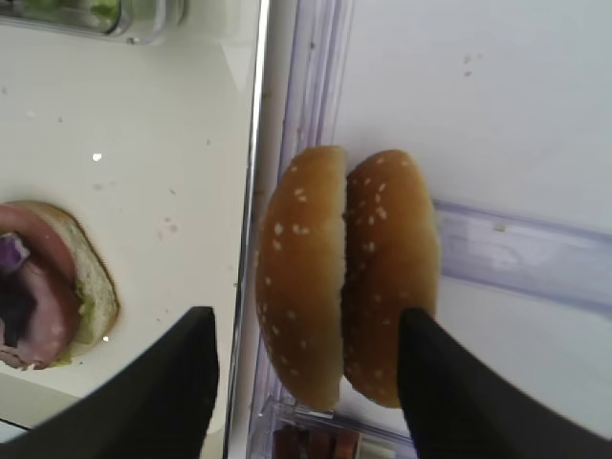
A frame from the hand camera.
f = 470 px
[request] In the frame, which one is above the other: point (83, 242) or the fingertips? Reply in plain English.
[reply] In the frame, point (83, 242) is above the fingertips.
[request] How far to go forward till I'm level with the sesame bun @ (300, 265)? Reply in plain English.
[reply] Along the gripper's pointing direction, the sesame bun @ (300, 265) lies ahead of the fingertips by 1 cm.
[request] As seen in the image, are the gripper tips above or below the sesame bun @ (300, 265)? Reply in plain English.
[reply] The gripper tips appear below the sesame bun @ (300, 265) in the image.
